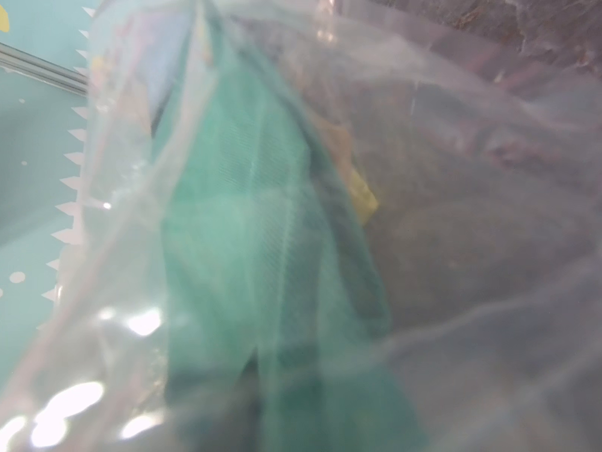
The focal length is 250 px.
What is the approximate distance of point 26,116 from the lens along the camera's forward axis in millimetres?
568

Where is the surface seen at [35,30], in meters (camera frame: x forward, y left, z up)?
(0.521, 0.556, 0.381)

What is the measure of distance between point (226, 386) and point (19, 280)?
67.7 cm

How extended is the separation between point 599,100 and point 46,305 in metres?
0.82

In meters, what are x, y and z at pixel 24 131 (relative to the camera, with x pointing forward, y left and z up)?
(0.561, 0.616, 0.196)

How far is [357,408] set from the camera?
0.07 meters

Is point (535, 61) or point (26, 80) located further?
point (26, 80)

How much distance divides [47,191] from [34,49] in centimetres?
29.8

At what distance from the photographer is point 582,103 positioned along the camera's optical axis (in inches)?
4.19

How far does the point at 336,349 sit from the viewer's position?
0.439ft

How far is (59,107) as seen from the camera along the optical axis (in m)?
0.61

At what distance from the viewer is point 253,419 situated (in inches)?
2.79

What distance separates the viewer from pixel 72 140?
0.62 meters

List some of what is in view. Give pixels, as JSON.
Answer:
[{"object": "dark green trousers", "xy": [241, 235]}]

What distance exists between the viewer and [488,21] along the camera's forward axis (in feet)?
0.44

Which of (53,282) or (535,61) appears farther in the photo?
(53,282)

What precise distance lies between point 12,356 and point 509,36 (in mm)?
823

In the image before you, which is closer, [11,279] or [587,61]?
[587,61]
